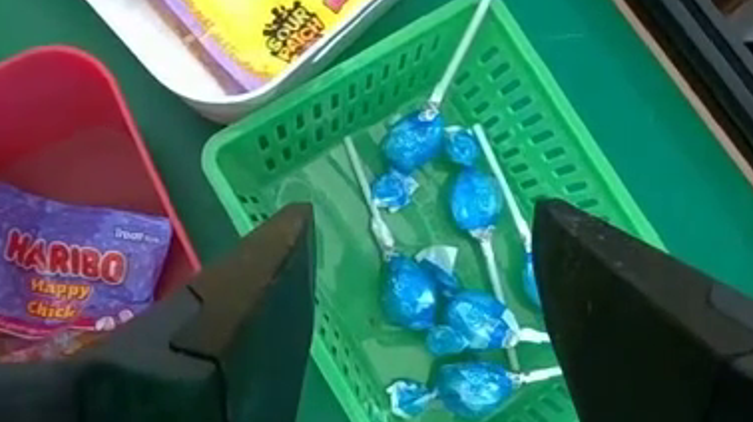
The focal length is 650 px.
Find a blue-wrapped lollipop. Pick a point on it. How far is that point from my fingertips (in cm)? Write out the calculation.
Where the fingertips would meet: at (421, 242), depth ≈ 10.9 cm
Blue-wrapped lollipop: at (473, 389), depth ≈ 22.9 cm
Forward = object depth - fingertip depth = 22.9 - 10.9 = 12.0 cm
Right of the fingertips ≈ 3.0 cm
Down from the fingertips ≈ 7.2 cm
Straight-line distance = √(forward² + right² + down²) = √(12.0² + 3.0² + 7.2²) = 14.3 cm
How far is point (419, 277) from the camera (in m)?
0.233
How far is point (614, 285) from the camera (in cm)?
7.7
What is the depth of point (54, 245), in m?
0.232
